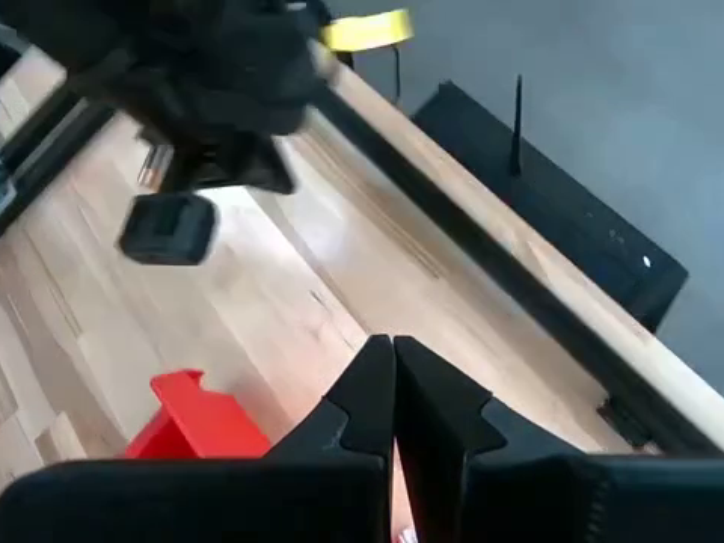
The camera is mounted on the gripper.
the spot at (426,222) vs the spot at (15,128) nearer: spot at (426,222)
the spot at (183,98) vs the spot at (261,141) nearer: spot at (183,98)
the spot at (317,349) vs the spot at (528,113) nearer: spot at (317,349)
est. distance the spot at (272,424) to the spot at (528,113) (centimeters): 114.3
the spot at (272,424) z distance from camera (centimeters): 38.2
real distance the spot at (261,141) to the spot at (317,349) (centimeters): 16.8
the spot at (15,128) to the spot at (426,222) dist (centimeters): 48.2
